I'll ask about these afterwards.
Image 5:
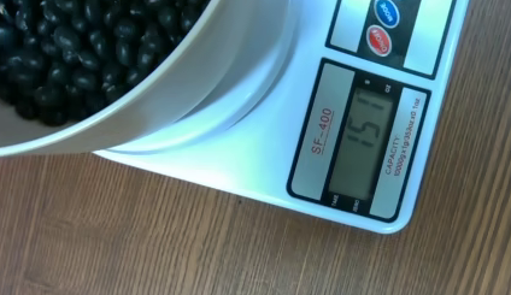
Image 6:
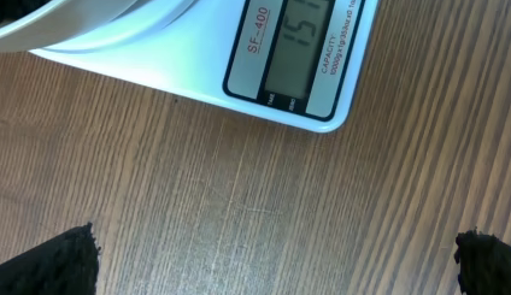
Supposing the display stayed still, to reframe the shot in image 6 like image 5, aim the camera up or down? Up.
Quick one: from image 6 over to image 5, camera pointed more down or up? Up.
